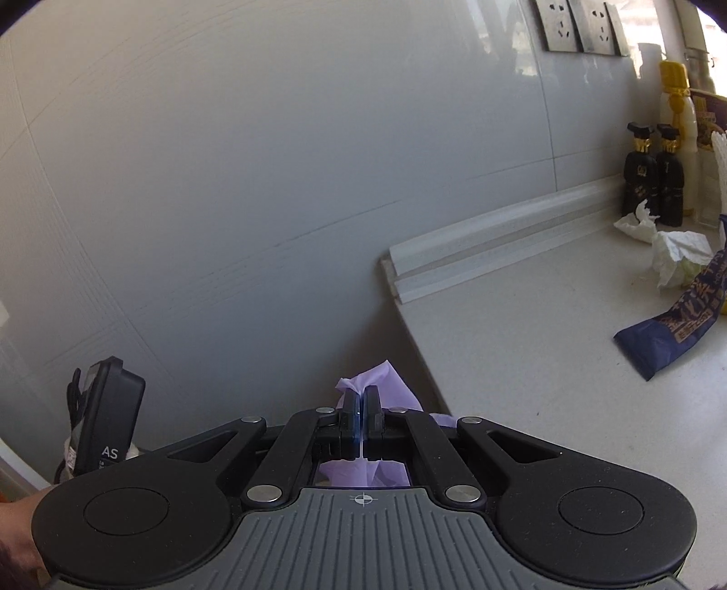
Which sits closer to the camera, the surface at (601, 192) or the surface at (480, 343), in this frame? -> The surface at (480, 343).
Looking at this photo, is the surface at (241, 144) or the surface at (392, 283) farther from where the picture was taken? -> The surface at (392, 283).
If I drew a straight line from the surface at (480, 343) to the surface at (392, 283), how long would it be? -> 12.8 centimeters.
